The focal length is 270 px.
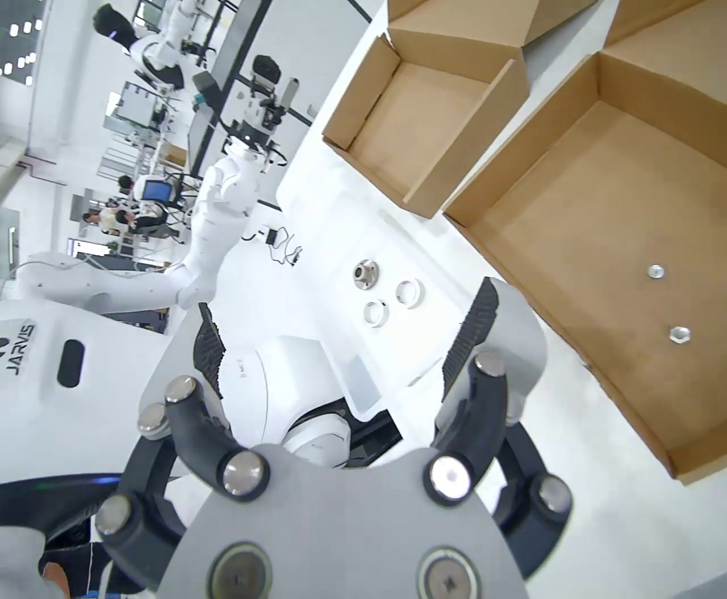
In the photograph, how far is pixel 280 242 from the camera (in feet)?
6.873

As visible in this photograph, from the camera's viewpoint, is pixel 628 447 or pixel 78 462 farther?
pixel 78 462

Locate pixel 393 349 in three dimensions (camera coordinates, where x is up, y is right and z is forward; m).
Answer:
(-0.097, 0.071, 0.434)

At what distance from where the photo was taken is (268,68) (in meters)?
0.502

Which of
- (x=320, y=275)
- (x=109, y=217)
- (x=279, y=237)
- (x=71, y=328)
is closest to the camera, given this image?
(x=71, y=328)

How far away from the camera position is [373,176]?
1.635 feet

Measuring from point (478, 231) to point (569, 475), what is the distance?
28.9 cm

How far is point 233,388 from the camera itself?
438mm

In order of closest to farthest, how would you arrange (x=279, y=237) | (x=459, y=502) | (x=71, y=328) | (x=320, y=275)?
(x=459, y=502) → (x=71, y=328) → (x=320, y=275) → (x=279, y=237)

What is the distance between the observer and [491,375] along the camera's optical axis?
0.075m

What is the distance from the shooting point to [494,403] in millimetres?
70

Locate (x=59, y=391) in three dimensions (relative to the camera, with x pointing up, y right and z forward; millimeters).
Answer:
(-114, -320, 289)

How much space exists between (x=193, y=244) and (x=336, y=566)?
0.684m

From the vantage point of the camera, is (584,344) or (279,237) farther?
(279,237)

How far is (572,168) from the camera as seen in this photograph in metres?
0.290

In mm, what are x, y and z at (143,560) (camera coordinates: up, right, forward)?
(-57, -43, 53)

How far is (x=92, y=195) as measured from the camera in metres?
4.974

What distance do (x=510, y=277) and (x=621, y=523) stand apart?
0.254 meters

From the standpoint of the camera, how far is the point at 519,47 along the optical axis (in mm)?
291

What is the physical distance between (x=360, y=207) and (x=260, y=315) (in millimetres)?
1852

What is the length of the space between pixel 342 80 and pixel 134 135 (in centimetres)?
590.5

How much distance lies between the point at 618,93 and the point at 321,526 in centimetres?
42.1

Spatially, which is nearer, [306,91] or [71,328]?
[71,328]
